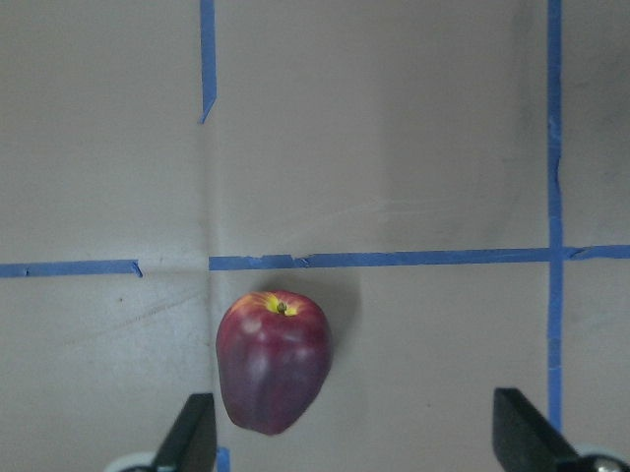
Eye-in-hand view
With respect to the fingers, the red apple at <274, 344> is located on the left.
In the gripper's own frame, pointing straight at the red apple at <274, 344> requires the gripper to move down.
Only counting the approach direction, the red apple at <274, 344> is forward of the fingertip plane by 115 mm.
